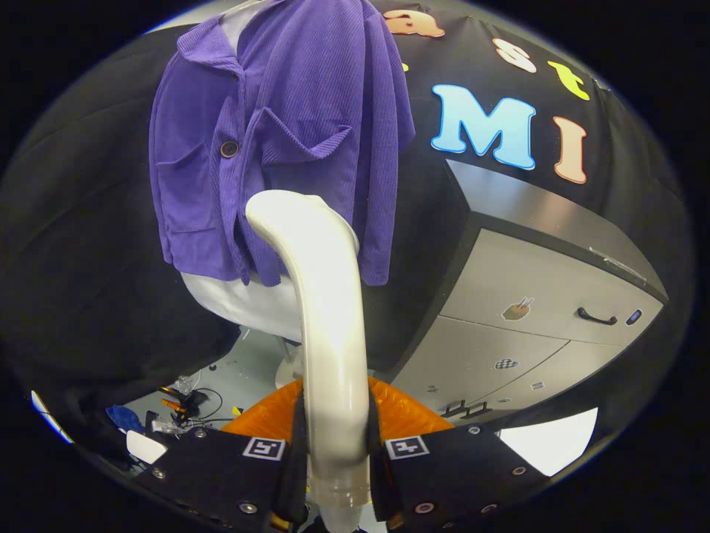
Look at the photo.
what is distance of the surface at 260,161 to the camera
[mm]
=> roughly 211 mm
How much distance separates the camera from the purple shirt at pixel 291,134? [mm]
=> roughly 182 mm
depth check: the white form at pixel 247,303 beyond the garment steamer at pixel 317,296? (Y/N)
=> Y
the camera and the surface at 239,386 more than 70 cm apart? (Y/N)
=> Y
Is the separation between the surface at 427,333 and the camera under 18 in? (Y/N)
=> Y
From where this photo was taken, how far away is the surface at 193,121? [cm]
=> roughly 20.1 cm
